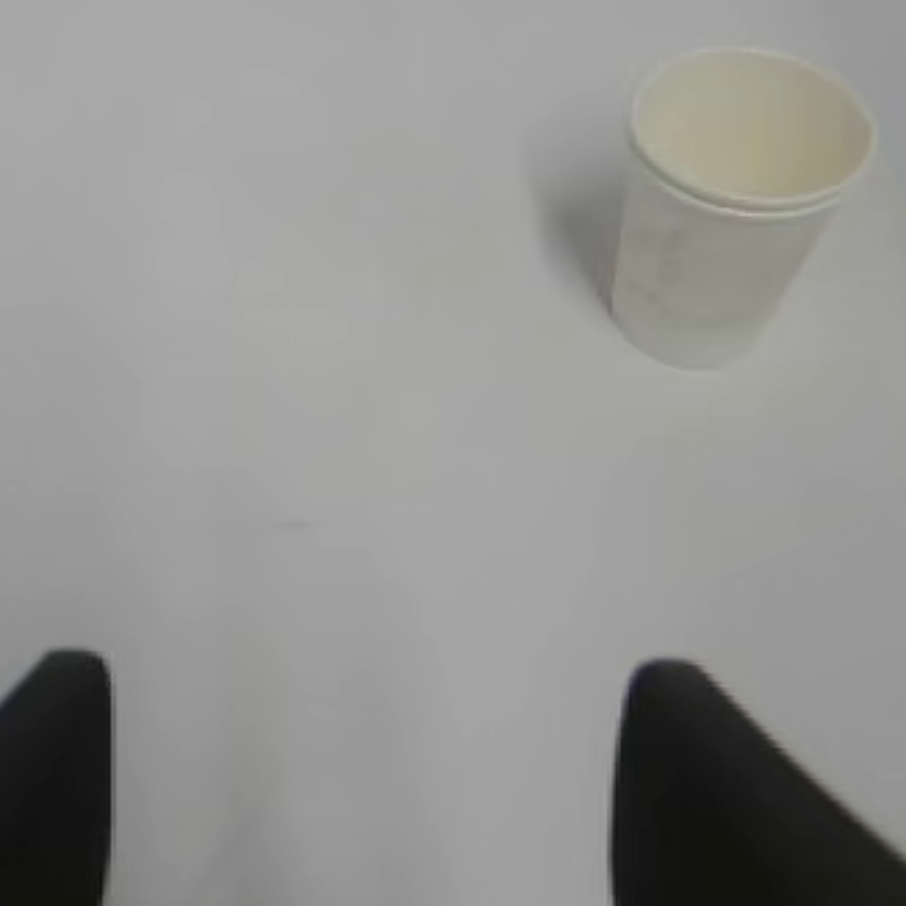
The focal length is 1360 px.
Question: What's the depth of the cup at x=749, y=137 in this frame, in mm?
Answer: 434 mm

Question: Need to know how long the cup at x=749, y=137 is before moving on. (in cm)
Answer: 10 cm

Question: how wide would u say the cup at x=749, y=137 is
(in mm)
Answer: 61 mm

